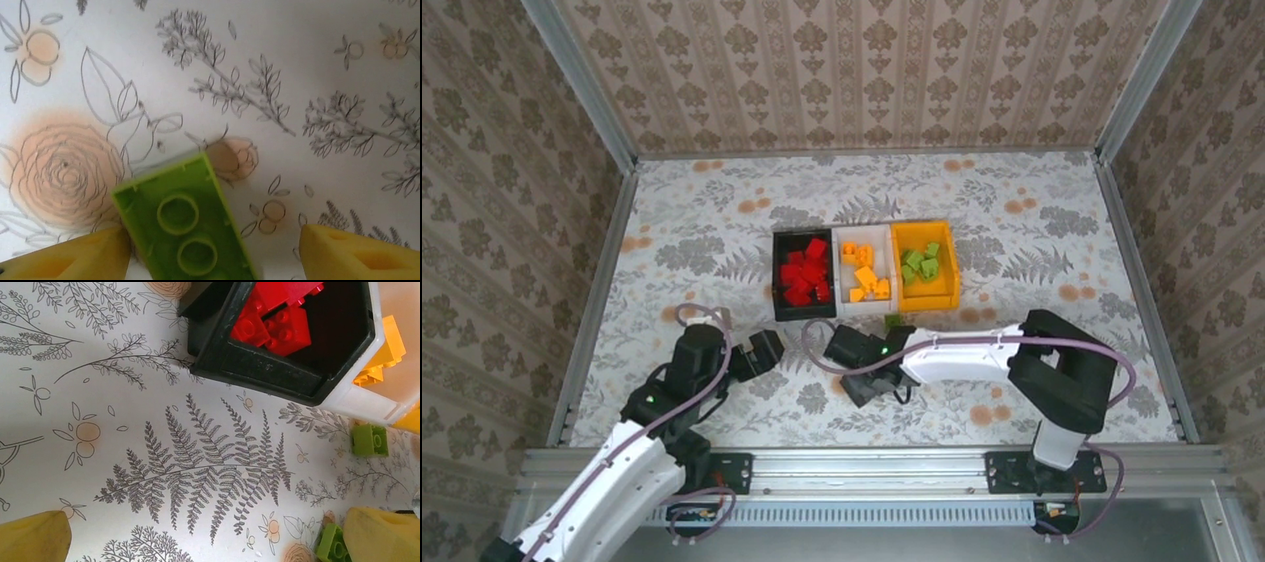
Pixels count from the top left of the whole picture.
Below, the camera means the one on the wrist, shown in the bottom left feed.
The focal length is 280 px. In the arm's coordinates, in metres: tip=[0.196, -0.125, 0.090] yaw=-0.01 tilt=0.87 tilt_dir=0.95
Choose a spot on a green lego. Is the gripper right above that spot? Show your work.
Green lego: at (334, 549)
Where the gripper would land: (127, 507)
Offset right in the image ≈ 0.172 m
Offset up in the image ≈ -0.043 m
Image right, in the arm's axes = (cos(yaw), sin(yaw)) = (cos(-0.01), sin(-0.01)) = (1.000, -0.010)
Image up, in the arm's axes = (-sin(yaw), cos(yaw)) = (0.010, 1.000)
Move = offset right × image right + offset up × image up = 0.172 × (1.000, -0.010) + (-0.043) × (0.010, 1.000) = (0.172, -0.045) m
Goal = tip + move = (0.196, -0.125) + (0.172, -0.045) = (0.368, -0.170) m
Length of the move = √(0.172² + (-0.045)²) = 0.178 m
Lined up (within 0.02 m)? 0.178 ≥ 0.02, so no
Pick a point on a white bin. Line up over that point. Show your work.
White bin: at (398, 402)
Where the gripper would land: (127, 507)
Offset right in the image ≈ 0.253 m
Offset up in the image ≈ 0.089 m
Image right, in the arm's axes = (cos(yaw), sin(yaw)) = (cos(-0.01), sin(-0.01)) = (1.000, -0.010)
Image up, in the arm's axes = (-sin(yaw), cos(yaw)) = (0.010, 1.000)
Move = offset right × image right + offset up × image up = 0.253 × (1.000, -0.010) + 0.089 × (0.010, 1.000) = (0.254, 0.086) m
Goal = tip + move = (0.196, -0.125) + (0.254, 0.086) = (0.450, -0.039) m
Length of the move = √(0.254² + 0.086²) = 0.268 m
Lined up to begin with (within 0.02 m)? 0.268 ≥ 0.02, so no
